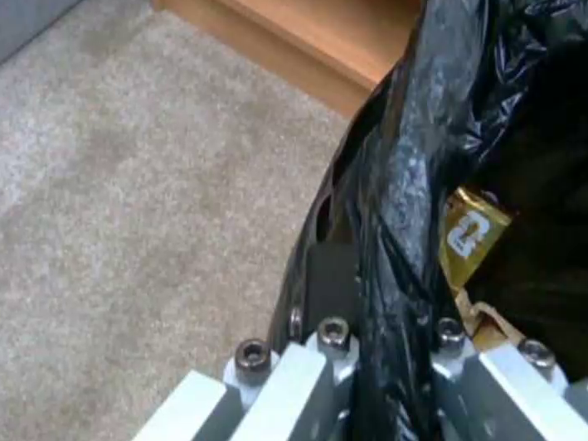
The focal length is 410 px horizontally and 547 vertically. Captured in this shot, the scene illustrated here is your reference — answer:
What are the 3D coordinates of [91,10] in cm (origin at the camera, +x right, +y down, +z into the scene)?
(-28.8, -22.5, 61.0)

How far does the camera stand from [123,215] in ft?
1.481

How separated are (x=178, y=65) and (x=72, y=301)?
0.294 metres

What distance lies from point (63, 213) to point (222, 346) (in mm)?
200

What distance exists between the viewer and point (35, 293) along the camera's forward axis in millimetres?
393

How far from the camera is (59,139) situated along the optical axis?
19.18 inches

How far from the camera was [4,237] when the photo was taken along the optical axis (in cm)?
41.6

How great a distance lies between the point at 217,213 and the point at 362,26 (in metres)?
0.301

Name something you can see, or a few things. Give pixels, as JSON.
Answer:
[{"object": "gold wrapper", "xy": [473, 237]}]

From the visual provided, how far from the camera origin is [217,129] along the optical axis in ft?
1.762

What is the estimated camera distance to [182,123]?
53.3 cm

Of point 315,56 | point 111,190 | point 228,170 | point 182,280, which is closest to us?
point 182,280

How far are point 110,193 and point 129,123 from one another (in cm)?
8.8

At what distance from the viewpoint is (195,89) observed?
56.7 centimetres

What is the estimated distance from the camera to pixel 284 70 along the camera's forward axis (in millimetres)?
600

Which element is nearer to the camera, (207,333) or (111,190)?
(207,333)

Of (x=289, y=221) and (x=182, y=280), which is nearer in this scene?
(x=182, y=280)

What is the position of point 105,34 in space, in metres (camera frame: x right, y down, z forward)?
(-0.261, -0.194, 0.592)
